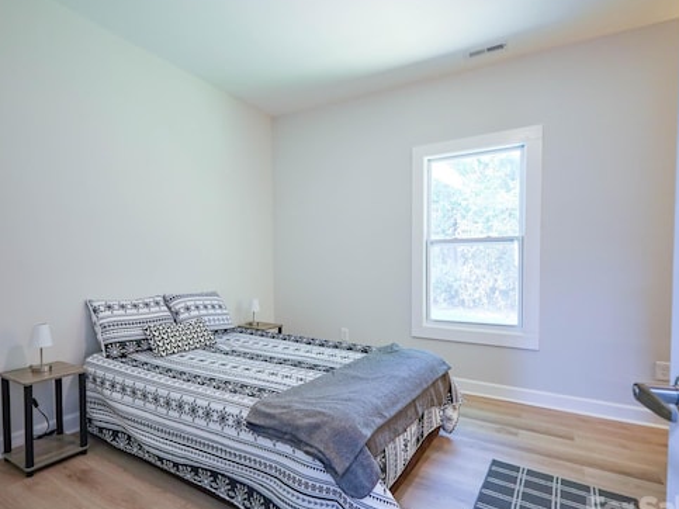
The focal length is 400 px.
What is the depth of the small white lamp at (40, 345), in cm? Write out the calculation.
Endpoints: (42, 323), (40, 373)
Physical size: about 28.8 cm
Size in pixels = sqrt((42 - 40)^2 + (373 - 323)^2) = 50 px
Depth = focal length * physical size / size in pixels = 400 * 28.8 / 50 = 230.4 cm
